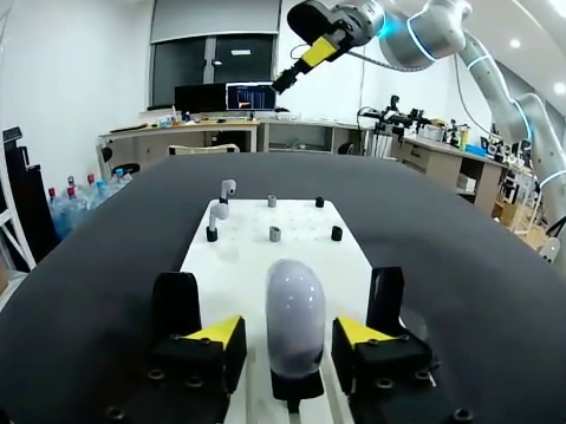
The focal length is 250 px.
Taking depth into account, the spot at (x=338, y=115) and the spot at (x=430, y=315) are 274 centimeters apart.
The camera depth at the spot at (x=430, y=315) is 15 centimeters.
The spot at (x=184, y=58) appears at a camera distance of 237 centimeters.
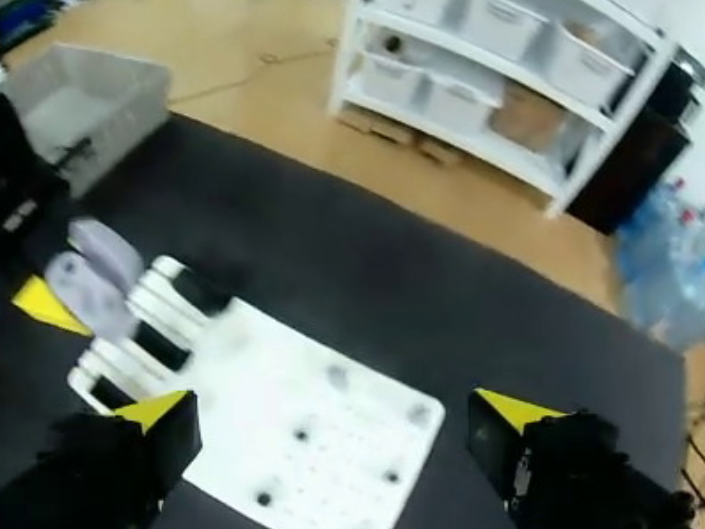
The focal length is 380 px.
Taking depth into account, the spot at (x=54, y=394) and the spot at (x=169, y=471) are 28 centimeters apart.
The camera depth at the spot at (x=47, y=391) is 24 centimeters.
The spot at (x=169, y=471) appears at a camera distance of 8 centimeters.
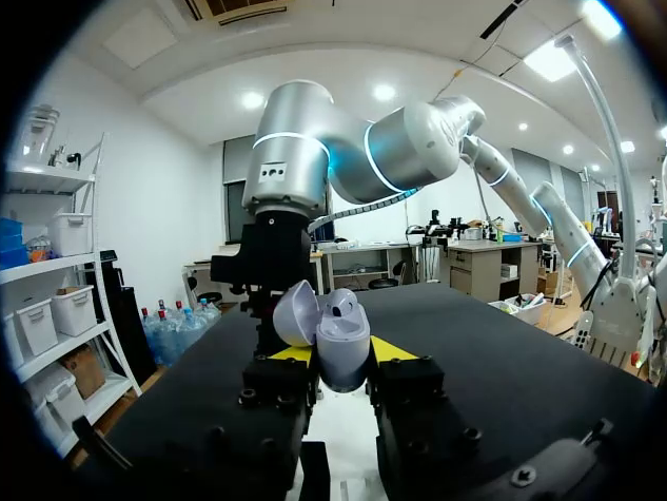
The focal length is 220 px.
Taking depth into account, the spot at (x=307, y=400) and the spot at (x=410, y=296) are 57 centimeters apart.
The camera depth at the spot at (x=301, y=166) is 22 centimeters.
The spot at (x=196, y=263) appears at a camera distance of 227 centimeters.
